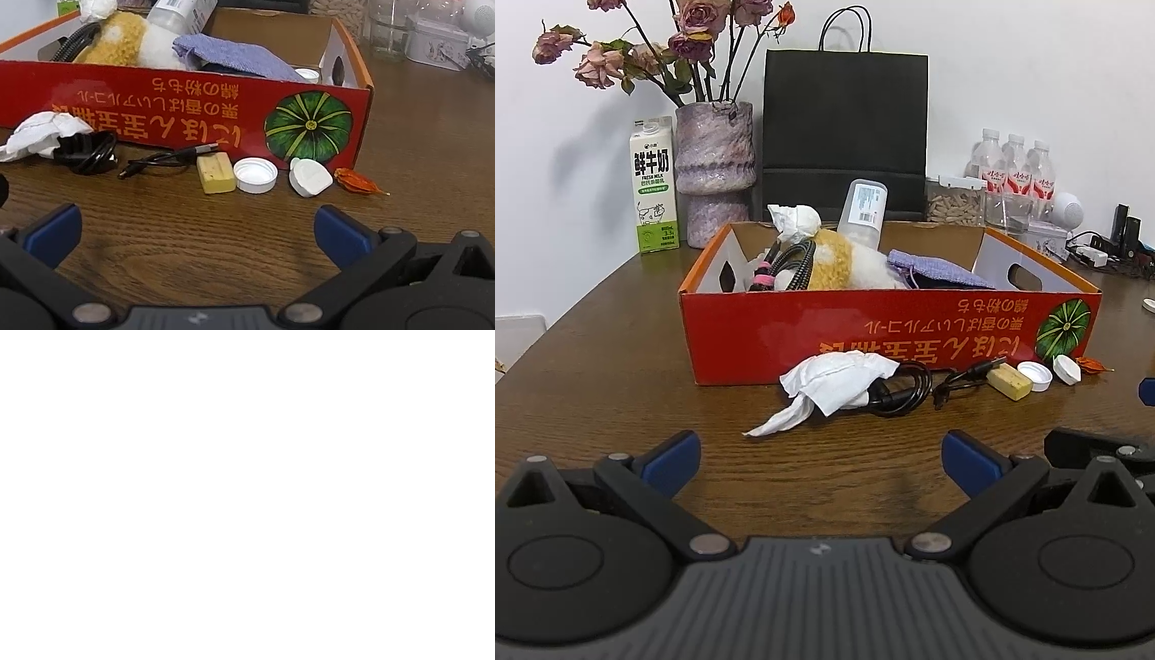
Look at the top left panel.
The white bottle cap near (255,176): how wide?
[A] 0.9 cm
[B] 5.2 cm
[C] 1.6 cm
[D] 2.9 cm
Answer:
[D] 2.9 cm
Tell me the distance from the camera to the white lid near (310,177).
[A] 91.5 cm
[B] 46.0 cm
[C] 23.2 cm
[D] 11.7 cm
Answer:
[C] 23.2 cm
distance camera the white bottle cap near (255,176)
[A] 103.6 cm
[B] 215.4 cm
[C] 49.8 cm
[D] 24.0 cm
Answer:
[D] 24.0 cm
